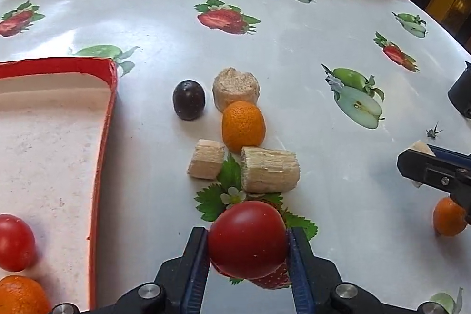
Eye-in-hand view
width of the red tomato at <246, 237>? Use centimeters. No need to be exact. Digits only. 3
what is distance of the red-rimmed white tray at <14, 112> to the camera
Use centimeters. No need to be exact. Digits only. 18
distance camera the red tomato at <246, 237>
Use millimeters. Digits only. 107
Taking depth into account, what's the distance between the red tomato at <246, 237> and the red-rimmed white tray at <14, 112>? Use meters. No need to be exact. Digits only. 0.21
